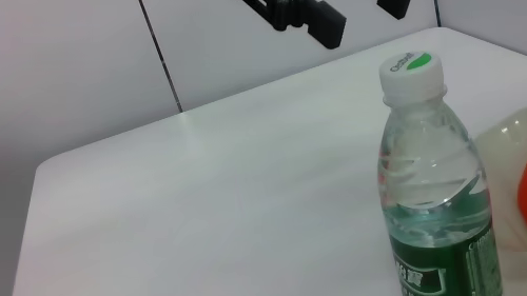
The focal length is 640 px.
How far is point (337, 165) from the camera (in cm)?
62.9
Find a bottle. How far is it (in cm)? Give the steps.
Location: (434, 196)
Opposite edges: (384, 211), (488, 194)
Span in the image = sqrt((488 - 384)**2 + (211 - 194)**2) = 105 px
Actual span ~ 5.7 cm
Depth = focal length * actual span / span in the image = 640 * 5.7 / 105 = 34.7 cm
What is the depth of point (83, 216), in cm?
66.1
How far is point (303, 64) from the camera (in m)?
0.919
